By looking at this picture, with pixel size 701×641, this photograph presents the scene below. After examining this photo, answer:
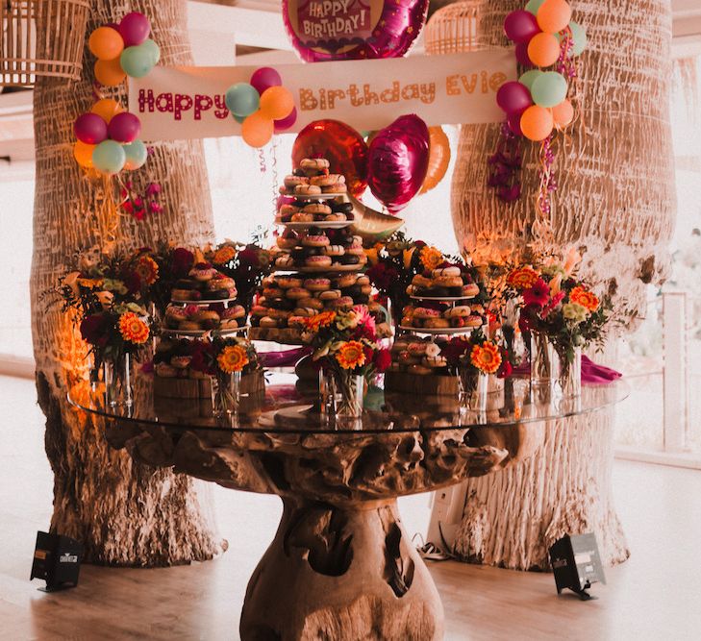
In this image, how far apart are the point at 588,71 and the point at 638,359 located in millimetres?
3079

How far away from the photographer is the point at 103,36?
443 centimetres

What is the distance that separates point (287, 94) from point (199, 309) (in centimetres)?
129

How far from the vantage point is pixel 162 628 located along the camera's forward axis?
13.2ft

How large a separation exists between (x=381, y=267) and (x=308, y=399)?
736 mm

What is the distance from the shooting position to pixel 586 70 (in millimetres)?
4523

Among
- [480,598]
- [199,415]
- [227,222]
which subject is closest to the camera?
[199,415]

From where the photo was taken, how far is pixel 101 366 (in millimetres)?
3686

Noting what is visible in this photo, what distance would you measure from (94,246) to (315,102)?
1162 mm

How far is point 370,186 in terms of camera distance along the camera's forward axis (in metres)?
4.52

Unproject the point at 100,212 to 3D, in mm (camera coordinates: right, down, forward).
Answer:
(-1098, -473, 4766)

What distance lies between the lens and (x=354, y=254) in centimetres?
375

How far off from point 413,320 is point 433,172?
59.0 inches

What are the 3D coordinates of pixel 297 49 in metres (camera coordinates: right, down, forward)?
(-0.23, -1.16, 4.63)

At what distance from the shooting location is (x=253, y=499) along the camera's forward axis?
19.9ft

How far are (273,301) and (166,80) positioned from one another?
4.64 feet

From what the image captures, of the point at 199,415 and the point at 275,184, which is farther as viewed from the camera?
the point at 275,184

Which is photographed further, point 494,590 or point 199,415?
point 494,590

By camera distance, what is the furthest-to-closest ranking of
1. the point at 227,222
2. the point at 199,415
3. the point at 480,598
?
the point at 227,222 > the point at 480,598 > the point at 199,415

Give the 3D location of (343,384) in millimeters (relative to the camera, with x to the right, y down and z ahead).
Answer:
(-19, 186, 3137)

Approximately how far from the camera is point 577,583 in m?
4.26

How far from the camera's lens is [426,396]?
3.43 meters

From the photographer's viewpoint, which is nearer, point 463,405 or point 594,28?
point 463,405
